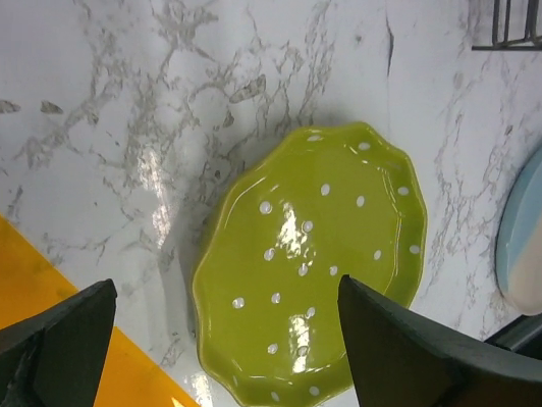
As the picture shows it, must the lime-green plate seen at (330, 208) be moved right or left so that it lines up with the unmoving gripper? Left.
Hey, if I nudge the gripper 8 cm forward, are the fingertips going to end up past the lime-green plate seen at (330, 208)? No.
